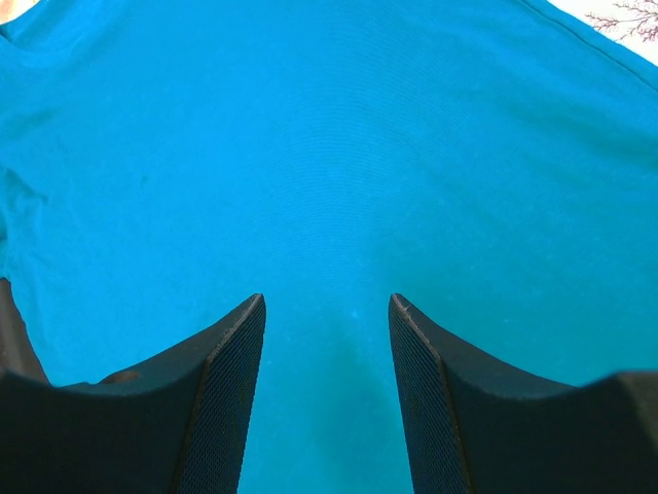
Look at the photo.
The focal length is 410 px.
range to the surface at (x=463, y=361) - 3.4 in
the surface at (x=498, y=87) distance to camera - 9.3 in
distance from camera to the surface at (x=334, y=61) - 11.0 in
depth to the surface at (x=327, y=384) - 9.5 in
real distance the surface at (x=327, y=384) to the surface at (x=133, y=343) - 6.2 in
the surface at (x=349, y=399) z-depth - 9.3 in
